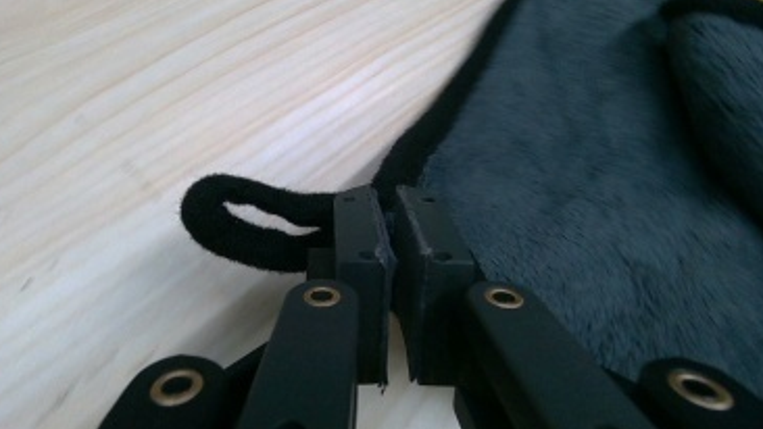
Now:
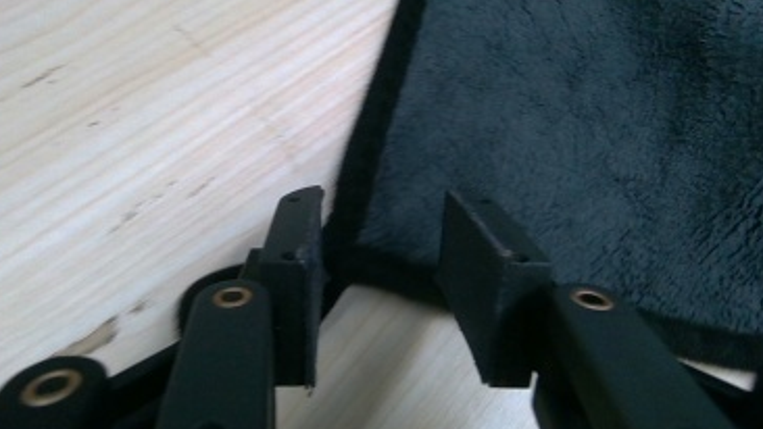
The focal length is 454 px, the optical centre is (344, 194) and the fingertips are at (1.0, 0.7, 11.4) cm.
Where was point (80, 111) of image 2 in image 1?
[11, 268]
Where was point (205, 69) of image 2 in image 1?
[153, 216]
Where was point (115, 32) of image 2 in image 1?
[59, 170]
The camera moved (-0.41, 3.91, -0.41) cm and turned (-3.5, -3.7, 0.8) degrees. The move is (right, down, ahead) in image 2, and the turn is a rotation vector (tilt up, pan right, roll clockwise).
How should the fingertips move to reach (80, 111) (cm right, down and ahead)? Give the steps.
In image 1: (11, 268)
Lens distortion: small
Without the rotation = (11, 268) rotated by (3.5, 3.7, -0.8) degrees = (57, 241)
Disparity in y = 241 − 111 = 130 px
Pixels from centre = 241 − 194 = 47 px
Depth = (focal length × move down − pixels from centre × move ahead) ÷ disparity = (454 × 3.91 − 47 × (-0.41)) ÷ 130 = (1775.14 − (-19.27)) ÷ 130 = 1794.41 ÷ 130 = 13.8 cm
Right of the camera = (x − centre x) × depth ÷ focal length = (80 − 344) × 13.8 ÷ 454 = -8.0 cm
Down from the camera = (y − centre y) × depth ÷ focal length = (111 − 194) × 13.8 ÷ 454 = -2.5 cm
From the fingertips = (right, down, depth) − fingertips = (-8.0, -2.5, 13.8) − (1.0, 0.7, 11.4) = (-9.0, -3.2, 2.4) cm
Would the fingertips close on that exact spot? no
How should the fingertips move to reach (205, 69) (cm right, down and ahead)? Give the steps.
In image 1: (153, 216)
Lens distortion: small
Without the rotation = (153, 216) rotated by (3.5, 3.7, -0.8) degrees = (187, 190)
Disparity in y = 190 − 69 = 121 px
Pixels from centre = 190 − 194 = -4 px
Depth = (focal length × move down − pixels from centre × move ahead) ÷ disparity = (454 × 3.91 − (-4) × (-0.41)) ÷ 121 = (1775.14 − 1.64) ÷ 121 = 1773.5 ÷ 121 = 14.7 cm
Right of the camera = (x − centre x) × depth ÷ focal length = (205 − 344) × 14.7 ÷ 454 = -4.5 cm
Down from the camera = (y − centre y) × depth ÷ focal length = (69 − 194) × 14.7 ÷ 454 = -4.0 cm
From the fingertips = (right, down, depth) − fingertips = (-4.5, -4.0, 14.7) − (1.0, 0.7, 11.4) = (-5.5, -4.7, 3.3) cm
Would the fingertips close on that exact spot? no
